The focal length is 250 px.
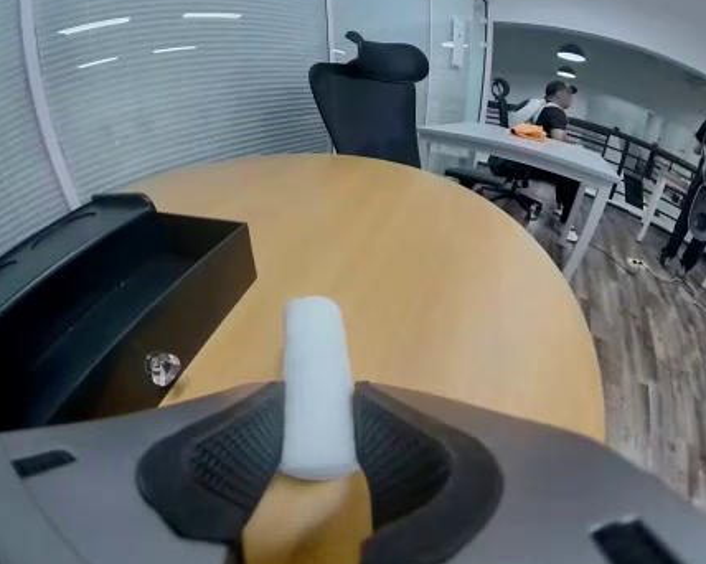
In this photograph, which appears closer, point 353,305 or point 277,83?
point 353,305

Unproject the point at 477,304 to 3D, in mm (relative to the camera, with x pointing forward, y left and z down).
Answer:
(192, -99, 18)

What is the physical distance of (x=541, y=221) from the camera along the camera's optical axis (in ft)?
6.774

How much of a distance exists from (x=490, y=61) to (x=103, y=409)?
169.65 inches

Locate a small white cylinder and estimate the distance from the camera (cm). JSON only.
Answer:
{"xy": [319, 361], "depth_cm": 11.7}

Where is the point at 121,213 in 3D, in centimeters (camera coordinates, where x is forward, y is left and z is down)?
(16.9, 21.3, -6.2)

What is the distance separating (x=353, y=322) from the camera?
176 mm

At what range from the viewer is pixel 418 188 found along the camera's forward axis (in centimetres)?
40.3

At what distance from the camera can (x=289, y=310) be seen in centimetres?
13.2

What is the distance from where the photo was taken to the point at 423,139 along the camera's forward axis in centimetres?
117.4

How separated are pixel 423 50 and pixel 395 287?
1.981 meters

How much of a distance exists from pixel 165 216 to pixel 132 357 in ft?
0.499

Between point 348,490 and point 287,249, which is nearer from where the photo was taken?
point 348,490

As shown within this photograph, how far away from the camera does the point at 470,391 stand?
0.136 metres

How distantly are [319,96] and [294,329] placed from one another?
722mm

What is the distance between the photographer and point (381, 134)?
30.53 inches

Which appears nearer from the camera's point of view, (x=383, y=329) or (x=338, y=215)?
(x=383, y=329)

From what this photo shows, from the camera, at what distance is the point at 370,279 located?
214 mm
